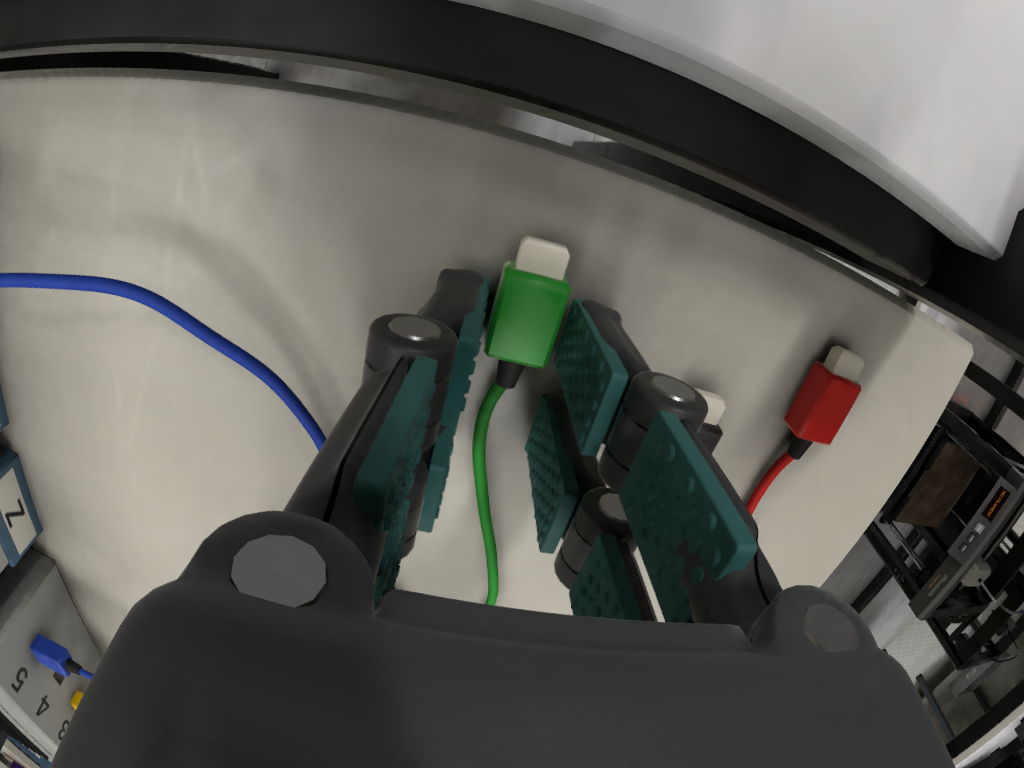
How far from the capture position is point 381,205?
123mm

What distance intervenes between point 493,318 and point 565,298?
0.019 m

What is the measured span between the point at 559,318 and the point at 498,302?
0.016 meters

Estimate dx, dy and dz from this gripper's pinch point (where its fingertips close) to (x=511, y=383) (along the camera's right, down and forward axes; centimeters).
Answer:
(0.0, -0.4, 0.9)

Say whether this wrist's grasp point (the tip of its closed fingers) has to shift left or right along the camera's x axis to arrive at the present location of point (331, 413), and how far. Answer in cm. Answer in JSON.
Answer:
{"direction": "left", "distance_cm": 5.6}

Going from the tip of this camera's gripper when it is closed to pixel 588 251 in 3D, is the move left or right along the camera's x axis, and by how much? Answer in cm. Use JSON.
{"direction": "right", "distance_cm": 2.1}

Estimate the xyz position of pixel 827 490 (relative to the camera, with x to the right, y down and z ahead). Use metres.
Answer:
(0.126, 0.043, 0.173)

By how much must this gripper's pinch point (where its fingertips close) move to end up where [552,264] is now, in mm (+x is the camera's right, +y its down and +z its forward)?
(10, -33, -6)

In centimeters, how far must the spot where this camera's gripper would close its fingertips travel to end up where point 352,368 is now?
5.0

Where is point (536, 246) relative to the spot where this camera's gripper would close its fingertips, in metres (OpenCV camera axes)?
(0.006, -0.037, -0.008)

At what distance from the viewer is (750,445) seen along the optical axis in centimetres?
16.1

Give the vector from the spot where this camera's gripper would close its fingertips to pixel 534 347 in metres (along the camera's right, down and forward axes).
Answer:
(0.006, -0.013, 0.001)

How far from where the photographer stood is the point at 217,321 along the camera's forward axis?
0.136 meters

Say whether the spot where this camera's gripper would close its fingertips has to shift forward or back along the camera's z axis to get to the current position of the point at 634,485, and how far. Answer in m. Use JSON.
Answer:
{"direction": "back", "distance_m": 0.042}

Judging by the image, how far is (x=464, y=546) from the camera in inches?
7.01

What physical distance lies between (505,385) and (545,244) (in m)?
0.040

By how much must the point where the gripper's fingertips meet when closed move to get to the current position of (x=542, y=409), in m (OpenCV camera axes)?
(0.009, 0.004, 0.015)

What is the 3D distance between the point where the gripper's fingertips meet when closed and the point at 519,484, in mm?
47

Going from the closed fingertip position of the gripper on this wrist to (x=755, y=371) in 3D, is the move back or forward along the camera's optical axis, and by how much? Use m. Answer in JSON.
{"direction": "forward", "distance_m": 0.019}

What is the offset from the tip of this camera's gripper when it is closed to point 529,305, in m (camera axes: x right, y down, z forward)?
(0.005, -0.023, -0.005)
